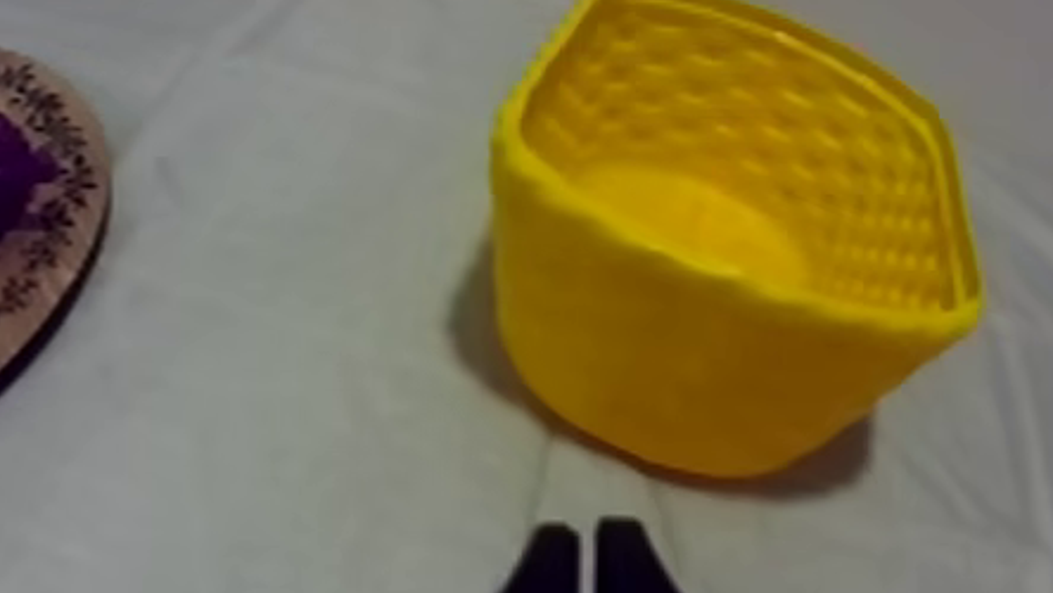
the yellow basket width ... 6 inches
